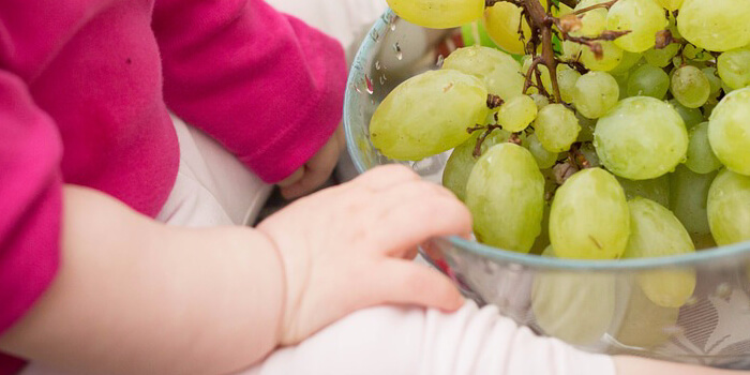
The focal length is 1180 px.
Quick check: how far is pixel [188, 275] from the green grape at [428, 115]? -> ~7.1 cm
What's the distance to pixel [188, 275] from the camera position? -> ~26.6 cm
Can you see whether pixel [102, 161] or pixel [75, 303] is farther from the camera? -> pixel [102, 161]
